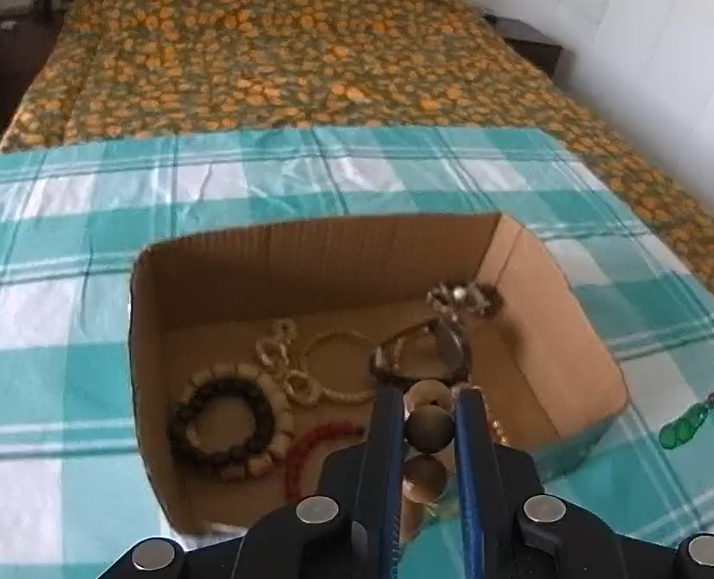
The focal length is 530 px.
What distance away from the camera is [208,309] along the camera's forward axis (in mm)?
392

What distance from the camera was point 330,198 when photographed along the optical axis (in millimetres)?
554

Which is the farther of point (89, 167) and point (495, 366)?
point (89, 167)

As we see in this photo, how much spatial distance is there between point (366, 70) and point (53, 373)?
4.768ft

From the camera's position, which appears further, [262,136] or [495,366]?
[262,136]

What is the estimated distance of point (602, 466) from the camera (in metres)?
0.358

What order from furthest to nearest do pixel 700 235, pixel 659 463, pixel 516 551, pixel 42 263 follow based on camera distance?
1. pixel 700 235
2. pixel 42 263
3. pixel 659 463
4. pixel 516 551

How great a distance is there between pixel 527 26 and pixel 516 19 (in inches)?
3.27

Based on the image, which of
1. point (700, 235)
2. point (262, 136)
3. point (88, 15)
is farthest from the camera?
point (88, 15)

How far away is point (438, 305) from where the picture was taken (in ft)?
1.468

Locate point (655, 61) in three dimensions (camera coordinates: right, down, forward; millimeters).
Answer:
(1302, -1016, 1952)

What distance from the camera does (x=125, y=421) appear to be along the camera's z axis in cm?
33.9

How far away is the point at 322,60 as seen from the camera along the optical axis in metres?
1.582

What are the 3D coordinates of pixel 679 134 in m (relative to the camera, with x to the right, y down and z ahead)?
(1.361, -0.662, 1.914)

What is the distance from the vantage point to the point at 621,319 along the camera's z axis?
0.481m

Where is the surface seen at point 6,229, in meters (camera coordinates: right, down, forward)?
(-0.356, -0.055, 0.453)

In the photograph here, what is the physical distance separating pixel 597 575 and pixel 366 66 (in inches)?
67.41

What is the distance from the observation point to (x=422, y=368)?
403 mm

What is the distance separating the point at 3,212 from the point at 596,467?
0.602m

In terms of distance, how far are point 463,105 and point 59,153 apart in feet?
3.931

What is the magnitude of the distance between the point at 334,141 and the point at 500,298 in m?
0.321

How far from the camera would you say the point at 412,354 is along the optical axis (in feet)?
1.355

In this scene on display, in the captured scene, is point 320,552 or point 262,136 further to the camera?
point 262,136
